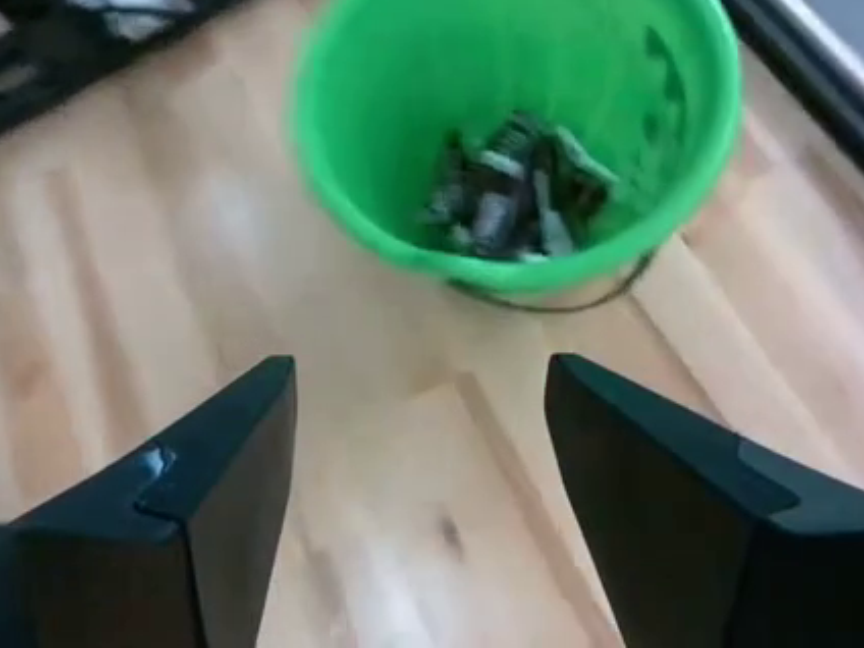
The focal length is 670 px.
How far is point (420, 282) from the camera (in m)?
0.371
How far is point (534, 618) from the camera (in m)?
0.308
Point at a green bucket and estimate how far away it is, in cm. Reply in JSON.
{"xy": [545, 15], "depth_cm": 31.3}
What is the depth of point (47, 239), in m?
0.431
